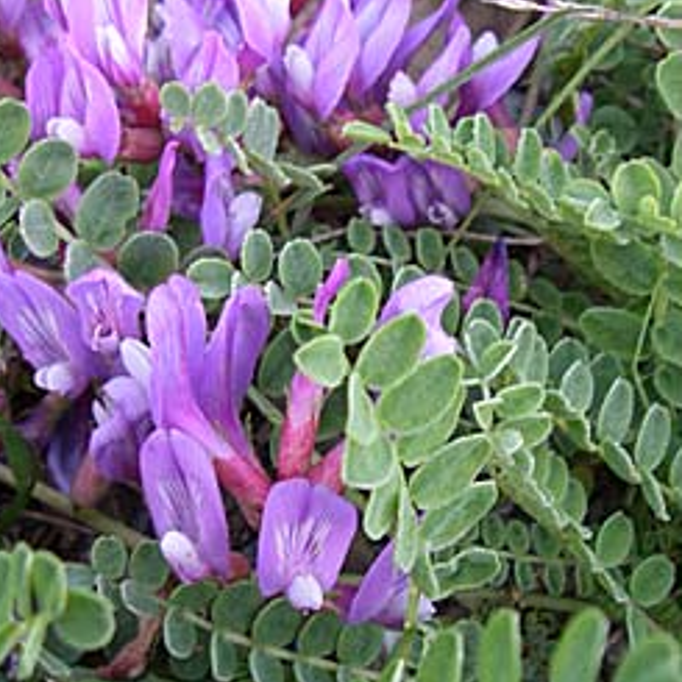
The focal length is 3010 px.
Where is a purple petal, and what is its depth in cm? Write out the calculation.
Location: (179, 360)
Endpoints: (168, 282), (212, 455)
Size in pixels = sqrt((212 - 168)^2 + (455 - 282)^2) = 179 px
Actual size ≈ 1.8 cm
Distance = focal length * actual size / size in pixels = 3010 * 1.8 / 179 = 30.3 cm
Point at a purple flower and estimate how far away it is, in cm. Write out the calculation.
Location: (207, 377)
Endpoints: (185, 279), (243, 502)
Size in pixels = sqrt((243 - 185)^2 + (502 - 279)^2) = 230 px
Actual size ≈ 2.4 cm
Distance = focal length * actual size / size in pixels = 3010 * 2.4 / 230 = 31.4 cm
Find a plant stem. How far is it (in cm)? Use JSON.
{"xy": [57, 502], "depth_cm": 34.8}
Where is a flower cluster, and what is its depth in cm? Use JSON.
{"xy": [235, 34], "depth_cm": 35.7}
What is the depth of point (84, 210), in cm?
33.3
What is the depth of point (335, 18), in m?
0.347
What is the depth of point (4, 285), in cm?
32.7
